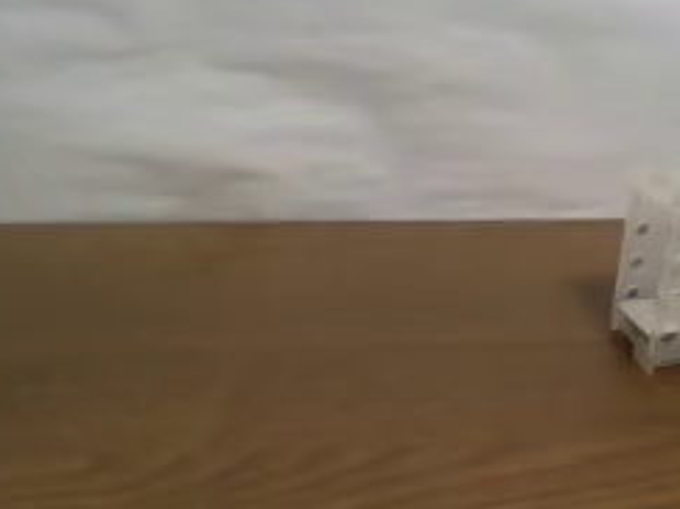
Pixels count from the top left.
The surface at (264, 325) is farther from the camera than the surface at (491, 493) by 132 mm.
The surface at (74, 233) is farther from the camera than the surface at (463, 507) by 252 mm.
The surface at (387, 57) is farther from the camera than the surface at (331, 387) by 149 mm.
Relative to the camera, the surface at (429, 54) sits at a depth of 595 mm.
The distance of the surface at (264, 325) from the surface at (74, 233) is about 180 mm.
